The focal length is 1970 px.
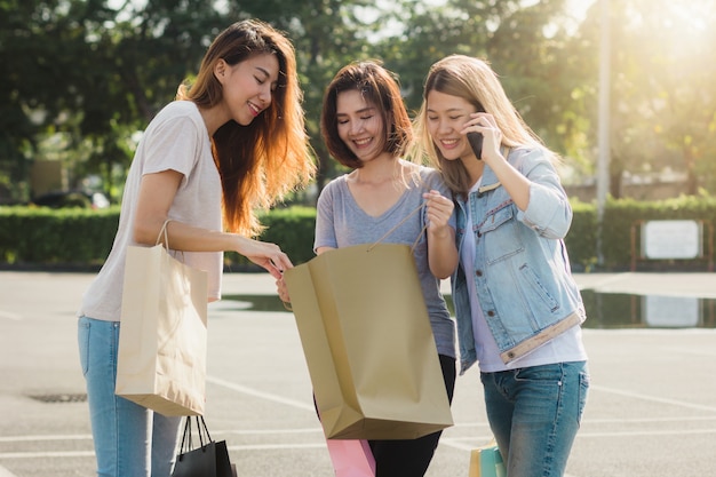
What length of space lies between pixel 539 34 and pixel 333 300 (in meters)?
63.0

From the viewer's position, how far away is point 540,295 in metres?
5.83

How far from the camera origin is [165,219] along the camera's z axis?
5713 millimetres

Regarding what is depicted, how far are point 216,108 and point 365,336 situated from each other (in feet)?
3.30

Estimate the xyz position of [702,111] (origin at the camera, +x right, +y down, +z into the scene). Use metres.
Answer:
(12.43, -4.58, 71.07)

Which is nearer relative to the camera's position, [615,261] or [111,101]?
[615,261]

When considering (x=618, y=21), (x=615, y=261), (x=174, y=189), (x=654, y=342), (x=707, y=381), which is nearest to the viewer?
(x=174, y=189)

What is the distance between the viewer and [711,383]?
17254 millimetres

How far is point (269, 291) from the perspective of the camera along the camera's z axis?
3695 cm

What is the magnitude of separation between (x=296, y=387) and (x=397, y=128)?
10.2 m

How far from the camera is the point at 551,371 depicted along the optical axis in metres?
5.83

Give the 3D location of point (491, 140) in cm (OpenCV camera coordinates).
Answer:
(39, -29, 581)

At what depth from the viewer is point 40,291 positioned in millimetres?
36897

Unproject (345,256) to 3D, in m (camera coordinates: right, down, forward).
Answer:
(-0.04, 0.05, 5.83)

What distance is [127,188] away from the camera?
6.00m

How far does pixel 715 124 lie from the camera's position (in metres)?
72.6

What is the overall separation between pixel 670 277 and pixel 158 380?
129ft

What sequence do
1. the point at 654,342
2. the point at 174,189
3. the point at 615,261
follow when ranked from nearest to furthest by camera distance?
the point at 174,189
the point at 654,342
the point at 615,261

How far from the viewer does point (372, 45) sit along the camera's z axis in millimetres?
67959

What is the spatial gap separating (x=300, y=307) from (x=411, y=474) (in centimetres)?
98

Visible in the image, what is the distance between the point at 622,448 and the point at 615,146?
5731 centimetres

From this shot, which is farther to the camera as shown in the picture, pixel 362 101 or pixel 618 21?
pixel 618 21

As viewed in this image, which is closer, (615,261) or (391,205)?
(391,205)
